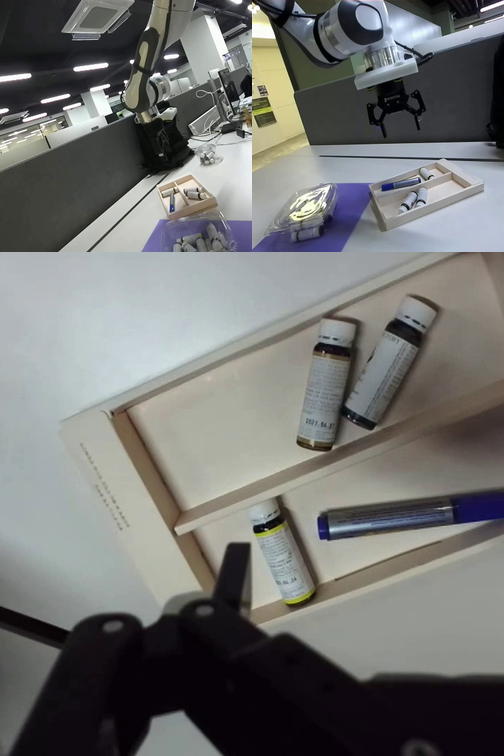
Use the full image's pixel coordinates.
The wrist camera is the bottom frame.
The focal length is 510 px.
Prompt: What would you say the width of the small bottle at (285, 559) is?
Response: 24 millimetres

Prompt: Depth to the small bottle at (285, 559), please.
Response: 344 millimetres

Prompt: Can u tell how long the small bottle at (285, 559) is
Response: 74 millimetres

